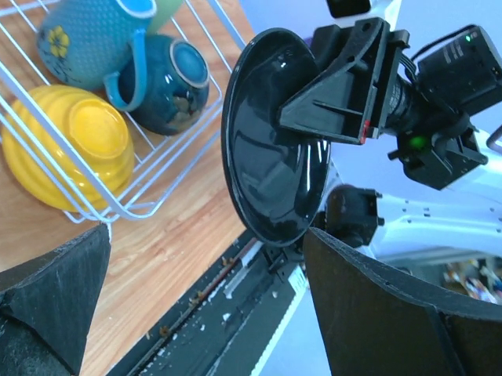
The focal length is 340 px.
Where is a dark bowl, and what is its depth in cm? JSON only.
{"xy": [169, 110], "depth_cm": 37.7}
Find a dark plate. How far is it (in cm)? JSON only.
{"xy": [275, 160], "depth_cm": 25.3}
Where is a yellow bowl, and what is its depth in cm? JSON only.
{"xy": [89, 121], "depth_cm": 28.7}
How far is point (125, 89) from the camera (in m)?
0.352
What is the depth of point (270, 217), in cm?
23.6
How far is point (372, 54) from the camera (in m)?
0.270
